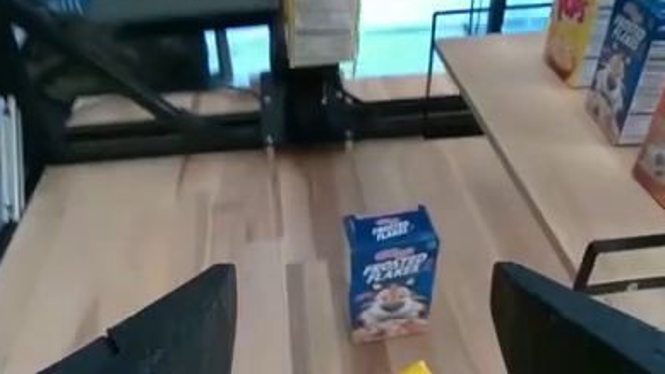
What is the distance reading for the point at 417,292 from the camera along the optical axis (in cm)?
48.8

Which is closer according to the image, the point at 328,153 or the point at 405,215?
the point at 405,215

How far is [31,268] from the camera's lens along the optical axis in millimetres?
598

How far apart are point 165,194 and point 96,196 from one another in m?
0.088

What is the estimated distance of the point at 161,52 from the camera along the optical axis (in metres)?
1.035

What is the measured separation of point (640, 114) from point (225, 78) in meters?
0.642

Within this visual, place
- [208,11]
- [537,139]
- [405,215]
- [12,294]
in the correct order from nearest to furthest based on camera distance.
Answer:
[405,215]
[537,139]
[12,294]
[208,11]

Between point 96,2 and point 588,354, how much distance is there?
1160 mm

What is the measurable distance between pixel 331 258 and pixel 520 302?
514mm

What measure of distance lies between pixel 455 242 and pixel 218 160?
13.14 inches

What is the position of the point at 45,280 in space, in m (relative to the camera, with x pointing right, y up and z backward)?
(-0.308, -0.100, -0.584)

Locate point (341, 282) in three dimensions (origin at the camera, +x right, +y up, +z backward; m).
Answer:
(0.010, -0.098, -0.576)

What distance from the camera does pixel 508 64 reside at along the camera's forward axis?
63.0 cm

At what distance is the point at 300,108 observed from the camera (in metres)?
0.743

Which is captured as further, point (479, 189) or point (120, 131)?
point (120, 131)

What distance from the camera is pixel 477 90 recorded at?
1.925ft

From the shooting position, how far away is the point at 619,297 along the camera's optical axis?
0.555 metres

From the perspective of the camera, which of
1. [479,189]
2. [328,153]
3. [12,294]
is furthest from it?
[328,153]

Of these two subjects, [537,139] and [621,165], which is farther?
[537,139]

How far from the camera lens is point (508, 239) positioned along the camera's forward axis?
62.3cm

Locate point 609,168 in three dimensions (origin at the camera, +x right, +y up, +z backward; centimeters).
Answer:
(23.4, 1.5, -47.4)

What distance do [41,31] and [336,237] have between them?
41.4 cm

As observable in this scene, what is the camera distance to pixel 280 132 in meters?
0.765
